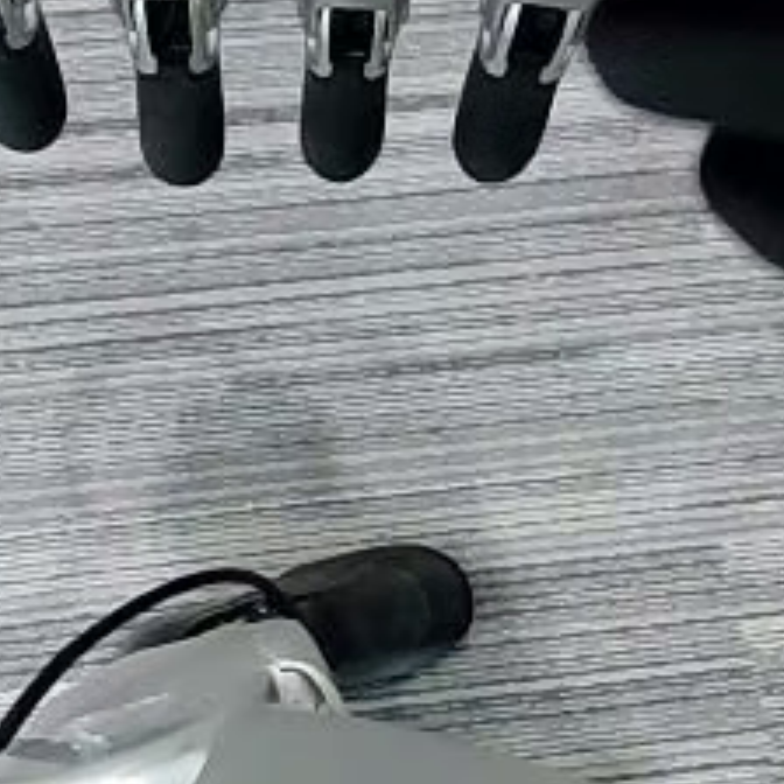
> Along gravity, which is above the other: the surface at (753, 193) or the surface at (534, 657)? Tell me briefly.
The one that's higher is the surface at (753, 193).
